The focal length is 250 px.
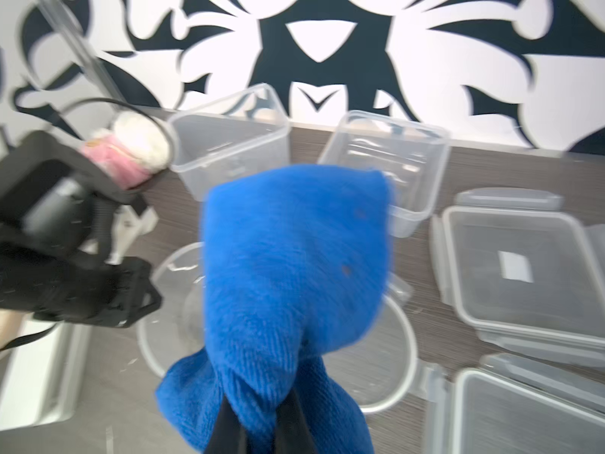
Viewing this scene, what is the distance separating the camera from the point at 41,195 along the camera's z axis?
13.5 centimetres

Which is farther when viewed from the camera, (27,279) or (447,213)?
(447,213)

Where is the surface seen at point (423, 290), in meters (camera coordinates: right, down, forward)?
(0.160, 0.081, 0.369)

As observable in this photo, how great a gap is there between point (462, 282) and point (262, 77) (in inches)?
19.63

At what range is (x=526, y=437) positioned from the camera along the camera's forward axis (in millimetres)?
291

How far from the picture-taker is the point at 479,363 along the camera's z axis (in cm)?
32.6

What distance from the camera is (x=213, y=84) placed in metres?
0.579

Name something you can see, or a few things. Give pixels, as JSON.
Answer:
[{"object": "blue cloth", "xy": [295, 255]}]

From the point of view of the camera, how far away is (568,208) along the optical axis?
1.360 feet

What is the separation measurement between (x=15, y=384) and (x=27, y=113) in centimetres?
53.4

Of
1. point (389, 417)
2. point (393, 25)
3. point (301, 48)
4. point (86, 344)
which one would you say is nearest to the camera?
point (389, 417)

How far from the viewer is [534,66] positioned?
1.391 ft

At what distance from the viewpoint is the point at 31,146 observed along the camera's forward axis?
5.24 inches

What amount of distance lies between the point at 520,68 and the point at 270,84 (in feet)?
1.368

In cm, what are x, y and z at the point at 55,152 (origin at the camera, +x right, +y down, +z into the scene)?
(-15.5, -4.4, 14.0)

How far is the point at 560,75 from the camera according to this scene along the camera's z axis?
42.5 centimetres

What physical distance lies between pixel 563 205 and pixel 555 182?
40mm

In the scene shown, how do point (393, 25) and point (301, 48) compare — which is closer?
point (393, 25)
